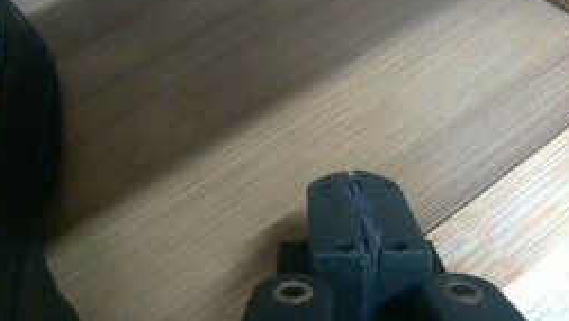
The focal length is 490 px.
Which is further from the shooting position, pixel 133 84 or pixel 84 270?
pixel 133 84

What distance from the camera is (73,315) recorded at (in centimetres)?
11.8

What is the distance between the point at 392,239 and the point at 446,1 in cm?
11.0

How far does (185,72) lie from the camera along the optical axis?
18.0cm

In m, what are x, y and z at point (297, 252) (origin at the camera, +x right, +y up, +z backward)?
(0.003, -0.017, -0.089)

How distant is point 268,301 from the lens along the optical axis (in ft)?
0.23

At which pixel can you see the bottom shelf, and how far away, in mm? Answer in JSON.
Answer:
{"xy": [277, 99], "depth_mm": 161}

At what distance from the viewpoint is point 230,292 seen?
112 millimetres

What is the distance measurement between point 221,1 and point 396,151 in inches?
4.04

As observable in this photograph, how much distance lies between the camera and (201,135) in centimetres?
16.0

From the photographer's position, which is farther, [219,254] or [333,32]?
[333,32]

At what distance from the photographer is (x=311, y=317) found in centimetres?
6.5

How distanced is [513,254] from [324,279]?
5.6 cm

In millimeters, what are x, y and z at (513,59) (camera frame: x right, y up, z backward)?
(66, 29, -140)

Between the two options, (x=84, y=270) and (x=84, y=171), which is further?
(x=84, y=171)

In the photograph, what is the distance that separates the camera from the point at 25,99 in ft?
0.51

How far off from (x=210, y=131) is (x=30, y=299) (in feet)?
0.24

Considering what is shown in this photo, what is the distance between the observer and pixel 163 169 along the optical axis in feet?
0.50
